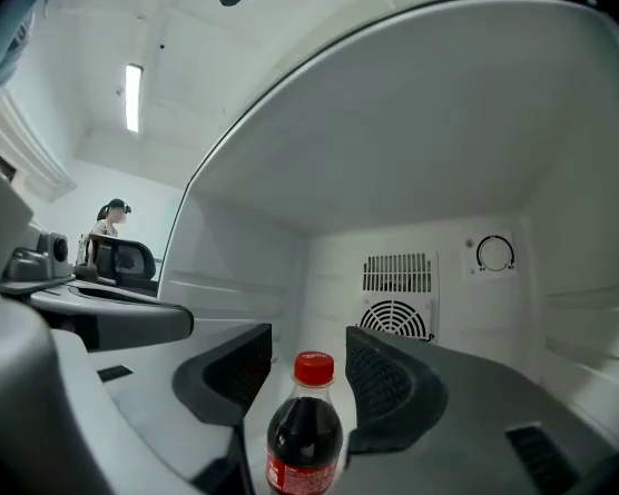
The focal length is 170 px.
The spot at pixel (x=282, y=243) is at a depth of 28.1cm.
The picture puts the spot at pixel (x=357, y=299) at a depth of 22.8cm.
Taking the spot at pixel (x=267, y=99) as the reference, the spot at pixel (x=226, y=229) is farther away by 13.9cm.
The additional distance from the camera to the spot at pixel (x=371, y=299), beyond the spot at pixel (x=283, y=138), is 11.2cm.
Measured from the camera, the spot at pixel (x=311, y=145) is 10.8cm away.
